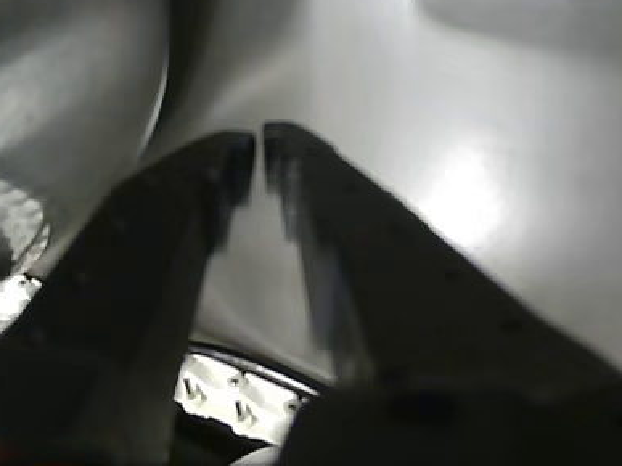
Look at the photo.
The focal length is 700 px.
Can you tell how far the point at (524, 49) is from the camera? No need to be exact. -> 14 centimetres.
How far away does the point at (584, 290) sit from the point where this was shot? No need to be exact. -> 17 centimetres.
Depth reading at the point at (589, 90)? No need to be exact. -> 14 centimetres.
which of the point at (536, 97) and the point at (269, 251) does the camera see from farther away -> The point at (269, 251).
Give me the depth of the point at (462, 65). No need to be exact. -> 16 centimetres.
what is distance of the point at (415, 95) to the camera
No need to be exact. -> 17 centimetres.
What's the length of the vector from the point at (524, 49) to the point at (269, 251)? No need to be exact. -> 11 centimetres.
